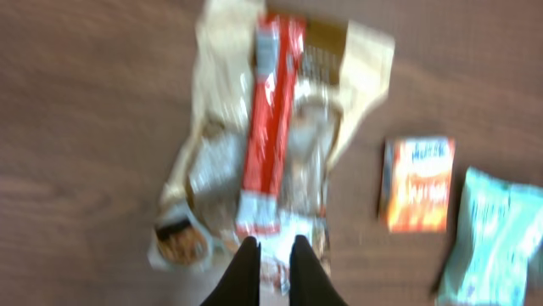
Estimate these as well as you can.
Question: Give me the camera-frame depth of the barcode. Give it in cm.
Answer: 19.0 centimetres.

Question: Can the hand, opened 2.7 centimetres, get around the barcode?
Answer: Yes.

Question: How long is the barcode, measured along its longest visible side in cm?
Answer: 3.2 centimetres.

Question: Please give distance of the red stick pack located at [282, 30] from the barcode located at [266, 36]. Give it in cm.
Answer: 1.1 centimetres.

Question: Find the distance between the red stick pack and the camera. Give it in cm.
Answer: 19.0 centimetres.

